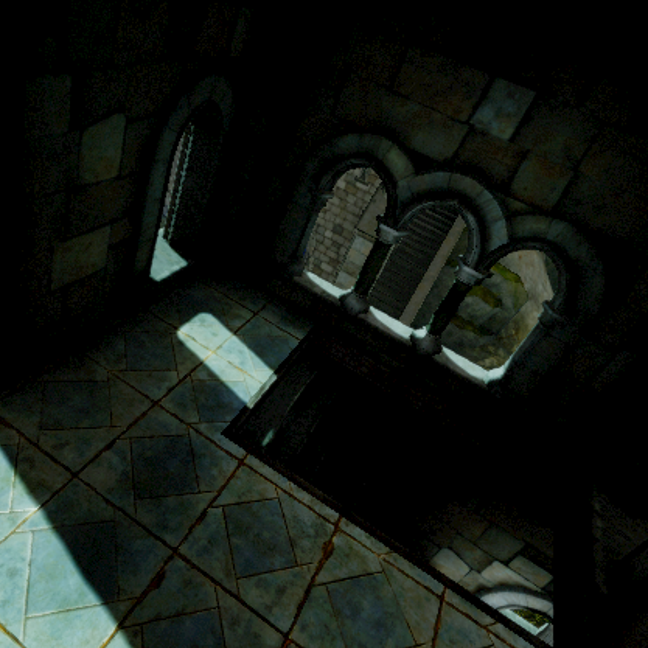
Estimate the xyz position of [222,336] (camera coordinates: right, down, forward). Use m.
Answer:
(-1.13, 0.12, 5.48)

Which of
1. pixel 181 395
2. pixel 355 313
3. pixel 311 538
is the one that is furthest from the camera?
pixel 355 313

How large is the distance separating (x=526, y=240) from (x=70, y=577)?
185 inches

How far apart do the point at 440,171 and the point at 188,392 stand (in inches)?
130

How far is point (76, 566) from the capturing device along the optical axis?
3284mm

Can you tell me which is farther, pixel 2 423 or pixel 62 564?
pixel 2 423

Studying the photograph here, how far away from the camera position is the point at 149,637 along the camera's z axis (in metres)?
3.17

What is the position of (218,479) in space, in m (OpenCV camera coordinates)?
(-0.88, 1.26, 4.16)

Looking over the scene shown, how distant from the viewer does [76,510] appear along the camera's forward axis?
3534mm

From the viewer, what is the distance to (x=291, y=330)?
602cm

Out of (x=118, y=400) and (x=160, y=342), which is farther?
(x=160, y=342)

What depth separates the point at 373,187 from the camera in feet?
57.6

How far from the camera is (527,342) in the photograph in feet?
18.3

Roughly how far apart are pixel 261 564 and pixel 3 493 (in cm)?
190

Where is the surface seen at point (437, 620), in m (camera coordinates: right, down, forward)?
(0.83, 2.19, 4.01)

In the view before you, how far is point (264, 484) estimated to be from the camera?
4.30m

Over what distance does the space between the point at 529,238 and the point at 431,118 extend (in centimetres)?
152

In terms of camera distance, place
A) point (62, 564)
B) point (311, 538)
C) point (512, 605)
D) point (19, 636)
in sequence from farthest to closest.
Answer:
point (512, 605)
point (311, 538)
point (62, 564)
point (19, 636)

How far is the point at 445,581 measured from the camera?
434 cm

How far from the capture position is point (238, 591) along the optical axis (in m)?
3.58

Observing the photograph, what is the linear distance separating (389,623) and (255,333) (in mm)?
3059

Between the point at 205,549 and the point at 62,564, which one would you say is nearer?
the point at 62,564

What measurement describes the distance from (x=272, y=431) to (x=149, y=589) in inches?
77.6
